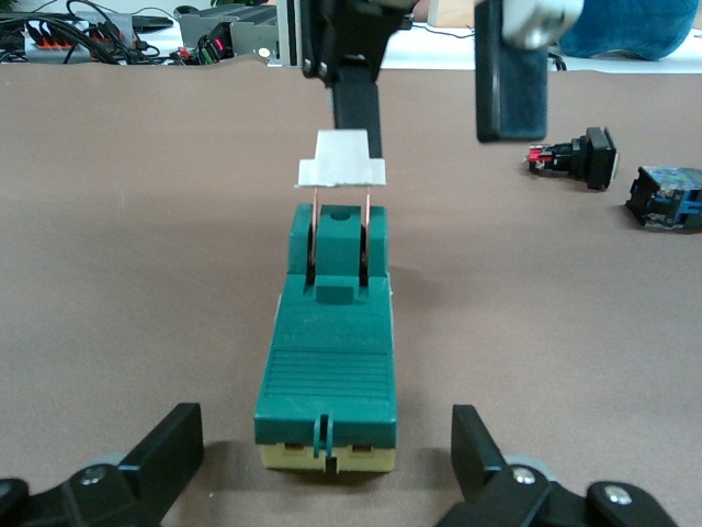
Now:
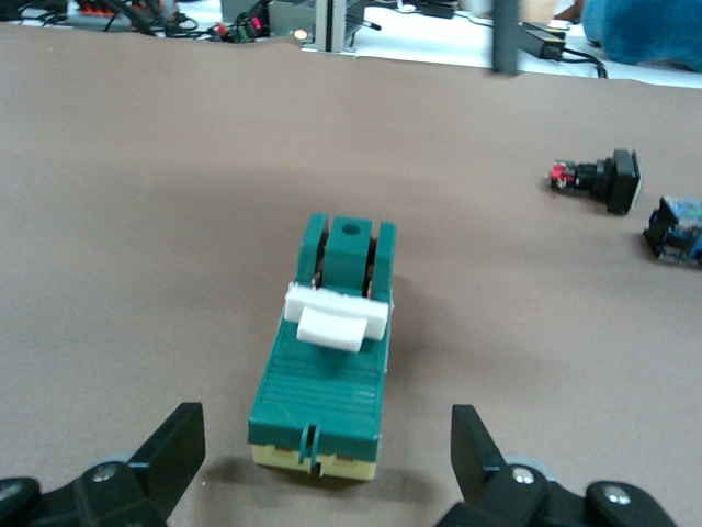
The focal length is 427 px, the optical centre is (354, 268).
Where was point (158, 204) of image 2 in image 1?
[134, 220]
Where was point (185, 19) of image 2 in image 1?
[147, 46]
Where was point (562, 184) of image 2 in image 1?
[540, 166]
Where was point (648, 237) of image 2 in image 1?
[632, 208]
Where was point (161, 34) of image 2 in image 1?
[123, 62]
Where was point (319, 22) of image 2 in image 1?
[282, 39]
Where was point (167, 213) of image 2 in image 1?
[145, 227]
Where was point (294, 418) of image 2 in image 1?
[304, 410]
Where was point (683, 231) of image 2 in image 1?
[666, 195]
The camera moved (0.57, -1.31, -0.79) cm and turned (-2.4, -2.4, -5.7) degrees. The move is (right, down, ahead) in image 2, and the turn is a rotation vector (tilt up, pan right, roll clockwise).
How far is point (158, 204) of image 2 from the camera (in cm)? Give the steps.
In image 1: (134, 220)
Lens distortion: small
With the camera's turn undone = (134, 220) rotated by (2.4, 2.4, 5.7) degrees = (161, 182)
Disparity in y = 182 - 204 = -22 px
Pixels from centre = 182 - 268 = -86 px
Depth = (focal length * move down - pixels from centre * move ahead) / disparity = (427 * (-1.31) - (-86) * (-0.79)) / (-22) = (-559.37 - 67.94) / (-22) = -627.31 / (-22) = 28.5 cm
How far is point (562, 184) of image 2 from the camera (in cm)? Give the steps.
In image 1: (540, 166)
Lens distortion: small
With the camera's turn undone = (540, 166) rotated by (2.4, 2.4, 5.7) degrees = (574, 165)
Disparity in y = 165 - 184 = -19 px
Pixels from centre = 165 - 268 = -103 px
Depth = (focal length * move down - pixels from centre * move ahead) / disparity = (427 * (-1.31) - (-103) * (-0.79)) / (-19) = (-559.37 - 81.37) / (-19) = -640.74 / (-19) = 33.7 cm
